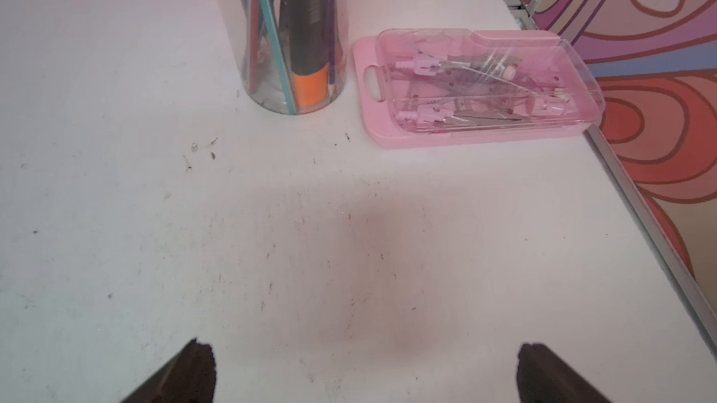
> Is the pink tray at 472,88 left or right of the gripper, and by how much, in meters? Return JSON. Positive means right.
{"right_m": 0.084}
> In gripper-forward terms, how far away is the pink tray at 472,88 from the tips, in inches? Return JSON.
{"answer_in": 8.6}
